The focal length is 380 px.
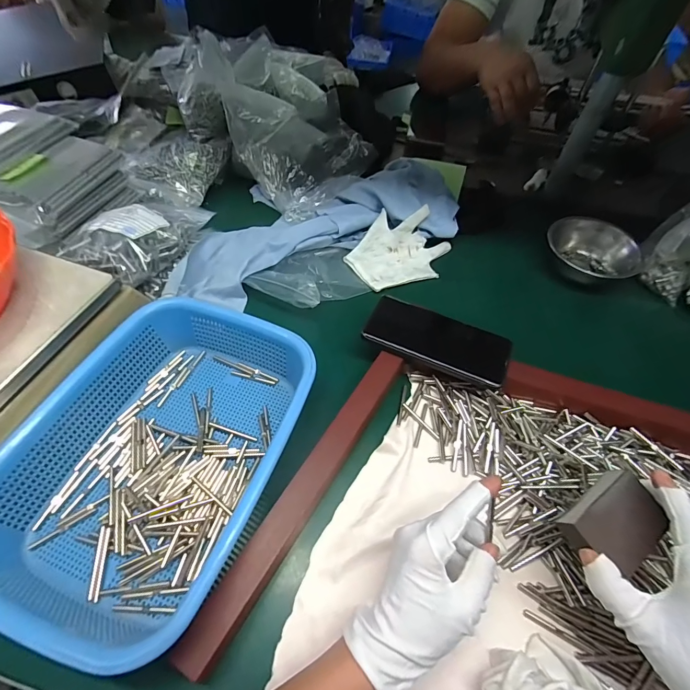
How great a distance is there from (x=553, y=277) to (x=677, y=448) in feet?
0.882

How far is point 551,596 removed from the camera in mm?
314

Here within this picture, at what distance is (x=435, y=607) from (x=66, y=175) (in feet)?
2.018

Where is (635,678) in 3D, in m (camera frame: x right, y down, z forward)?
(0.218, 0.250, 0.282)

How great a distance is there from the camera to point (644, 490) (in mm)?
285

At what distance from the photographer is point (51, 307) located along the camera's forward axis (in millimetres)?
343

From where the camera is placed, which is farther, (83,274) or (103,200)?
(103,200)

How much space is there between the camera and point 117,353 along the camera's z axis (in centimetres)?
38.4

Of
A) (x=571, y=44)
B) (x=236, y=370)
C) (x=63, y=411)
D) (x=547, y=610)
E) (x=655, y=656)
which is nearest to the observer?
(x=655, y=656)

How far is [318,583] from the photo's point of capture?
1.049 ft

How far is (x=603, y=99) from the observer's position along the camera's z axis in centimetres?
50.3

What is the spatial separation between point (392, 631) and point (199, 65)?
755mm

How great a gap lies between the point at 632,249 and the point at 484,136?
0.343 m

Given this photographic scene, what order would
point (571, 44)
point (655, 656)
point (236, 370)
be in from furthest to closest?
1. point (571, 44)
2. point (236, 370)
3. point (655, 656)

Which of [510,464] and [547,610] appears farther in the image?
[510,464]

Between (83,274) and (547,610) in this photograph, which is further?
(83,274)

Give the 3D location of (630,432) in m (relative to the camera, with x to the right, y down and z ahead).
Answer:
(0.292, 0.090, 0.384)

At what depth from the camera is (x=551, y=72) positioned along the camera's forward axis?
3.078 feet

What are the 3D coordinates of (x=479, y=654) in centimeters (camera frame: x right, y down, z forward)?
(10.6, 24.2, 29.4)

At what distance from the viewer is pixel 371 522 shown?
1.122ft

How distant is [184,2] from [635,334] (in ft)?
4.485

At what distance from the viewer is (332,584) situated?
320 millimetres

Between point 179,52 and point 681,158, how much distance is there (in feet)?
3.044
